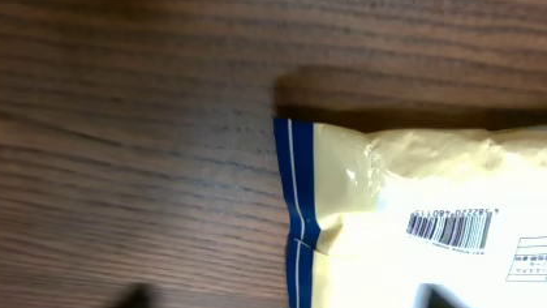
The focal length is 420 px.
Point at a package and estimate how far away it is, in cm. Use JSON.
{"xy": [533, 218], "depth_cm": 13.4}
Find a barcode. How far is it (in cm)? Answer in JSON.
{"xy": [455, 229], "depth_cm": 13.4}
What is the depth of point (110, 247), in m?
0.16
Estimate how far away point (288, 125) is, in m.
0.13
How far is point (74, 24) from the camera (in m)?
0.12
